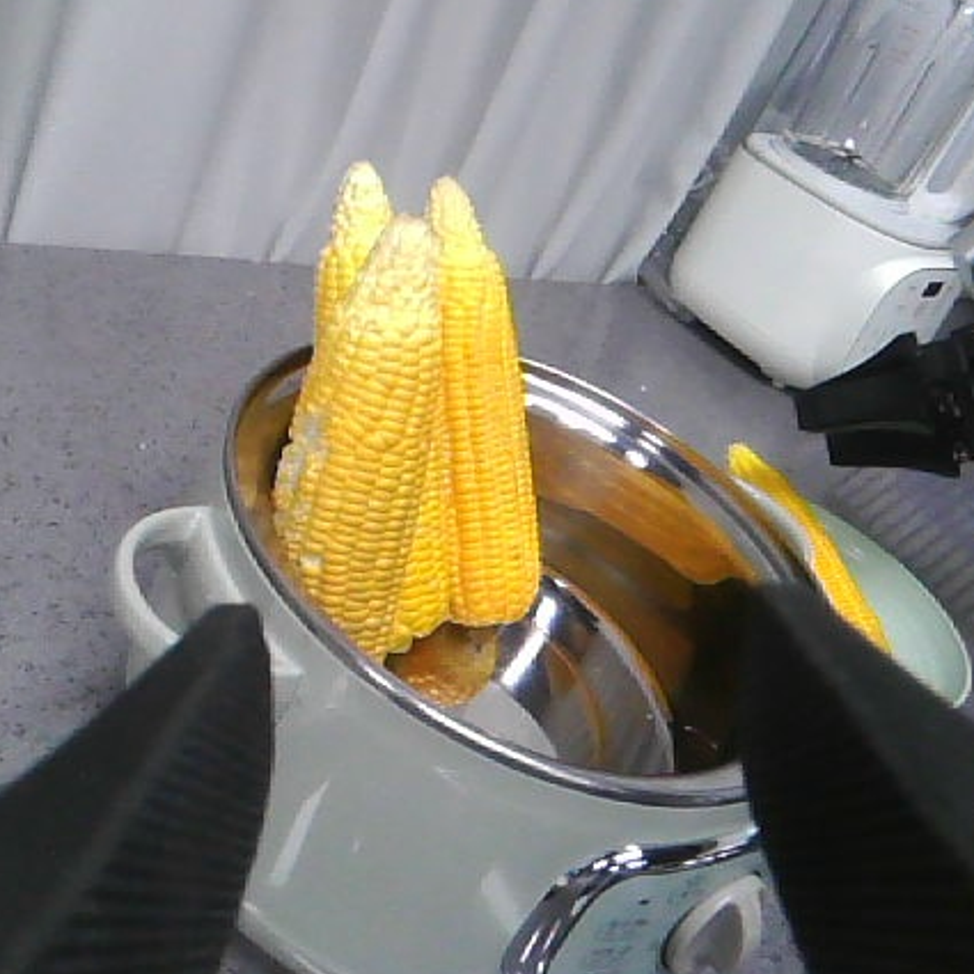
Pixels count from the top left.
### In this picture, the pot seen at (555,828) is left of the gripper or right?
right

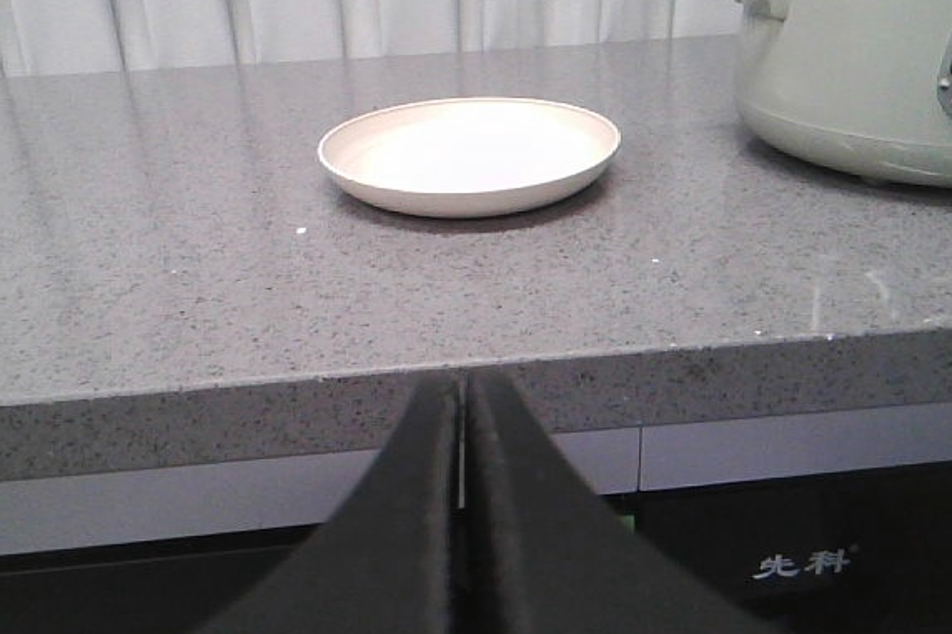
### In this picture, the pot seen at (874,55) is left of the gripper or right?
right

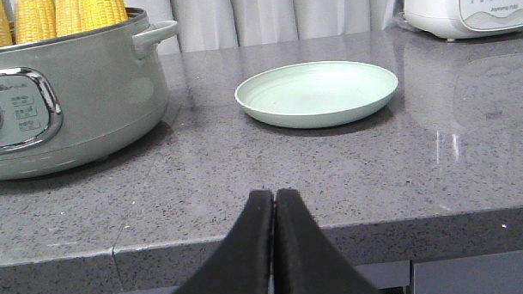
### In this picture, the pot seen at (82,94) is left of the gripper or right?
left

